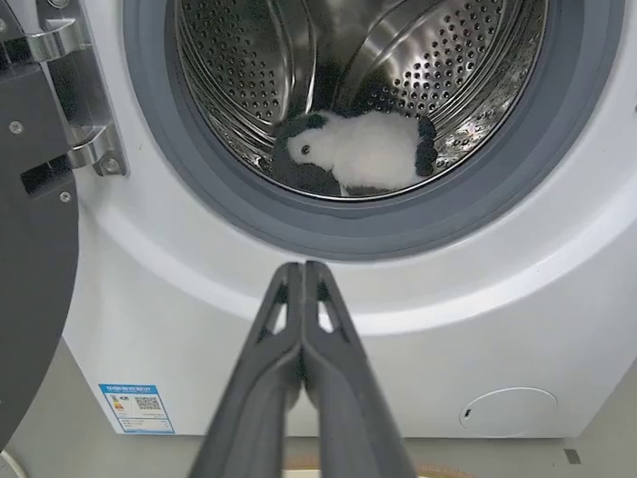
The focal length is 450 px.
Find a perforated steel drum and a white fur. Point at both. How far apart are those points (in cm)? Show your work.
Perforated steel drum: pixel (343, 23), depth: about 61.8 cm
White fur: pixel (363, 145), depth: about 55.9 cm
Gap across the image: about 18.7 cm
Depth gap = 61.8 - 55.9 = 5.9 cm
Total distance = sqrt(gap across the image^2 + depth gap^2) = sqrt(18.7^2 + 5.9^2) = 19.6 cm
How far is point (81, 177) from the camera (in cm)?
35.7
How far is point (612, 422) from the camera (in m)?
0.61
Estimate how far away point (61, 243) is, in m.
0.32
